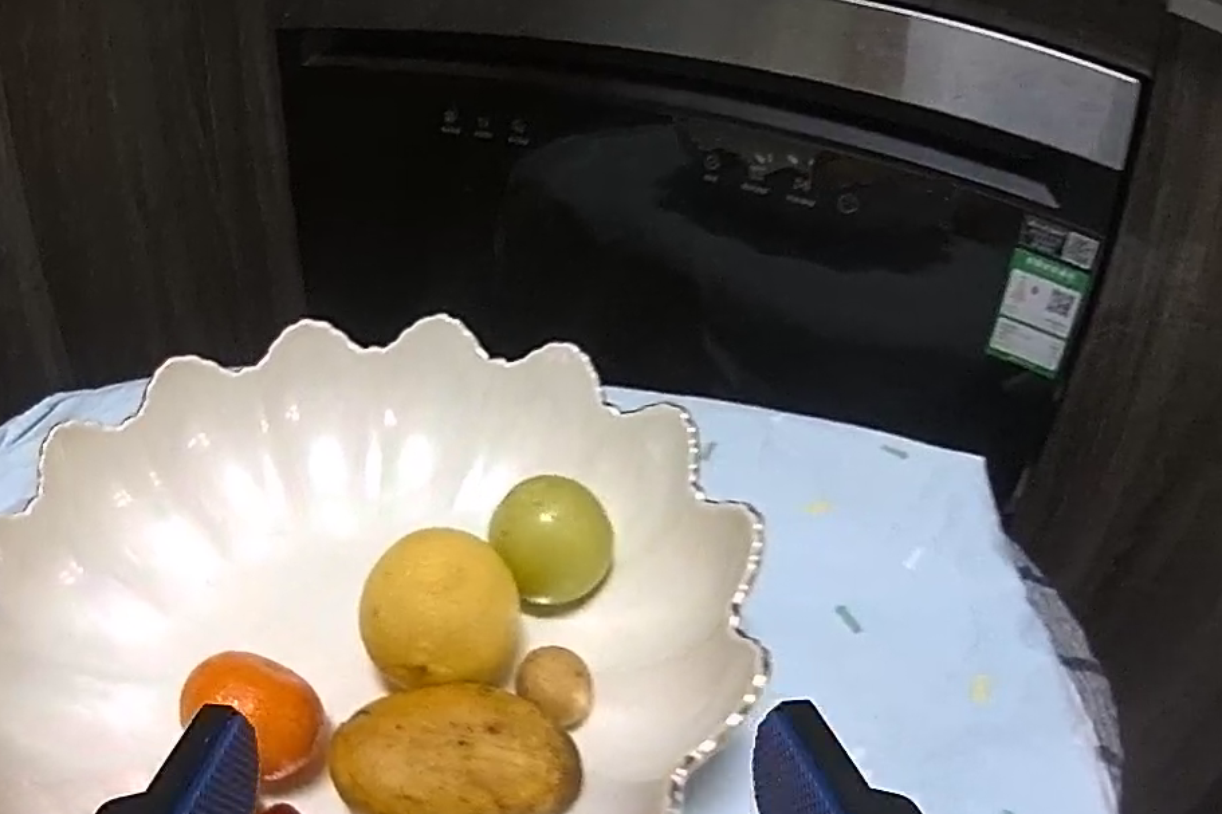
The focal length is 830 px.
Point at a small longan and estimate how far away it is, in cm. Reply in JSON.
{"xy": [557, 685], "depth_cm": 26.5}
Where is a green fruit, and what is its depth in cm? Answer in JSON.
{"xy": [550, 542], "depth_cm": 29.6}
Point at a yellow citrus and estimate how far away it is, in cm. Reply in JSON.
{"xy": [440, 609], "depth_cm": 25.8}
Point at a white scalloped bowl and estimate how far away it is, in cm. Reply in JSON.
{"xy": [172, 535], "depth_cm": 33.0}
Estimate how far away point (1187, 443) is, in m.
0.343
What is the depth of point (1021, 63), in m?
0.303
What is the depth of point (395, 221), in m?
0.606
